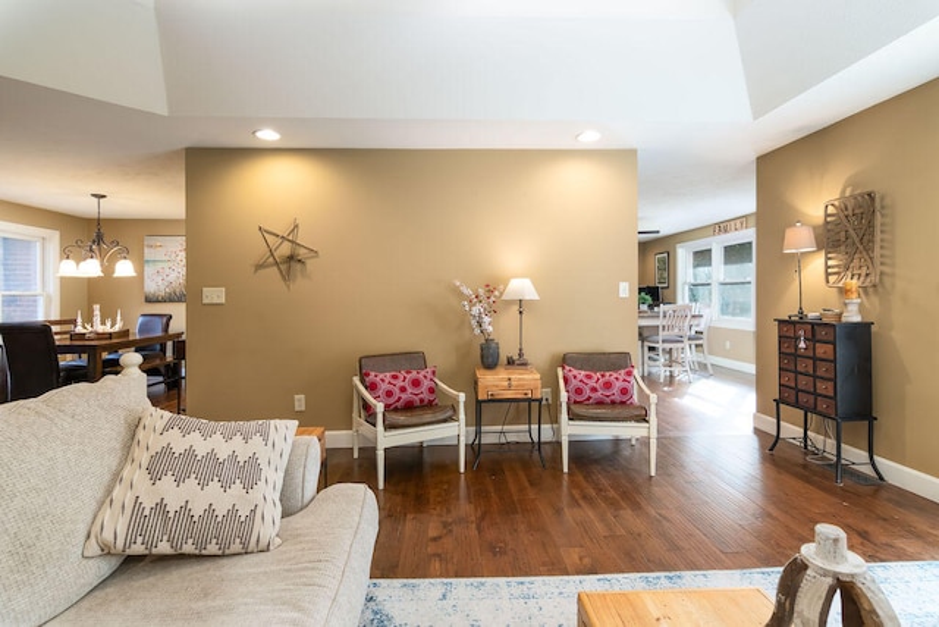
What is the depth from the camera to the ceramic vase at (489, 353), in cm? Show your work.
Edges: (489, 337), (489, 369)
Real size across the line of sight ≈ 23.7 cm
Apparent size = 369 - 337 = 32 px
Focal length ≈ 450 px
Depth = focal length · real size / apparent size = 450 · 23.7 / 32 = 333.3 cm
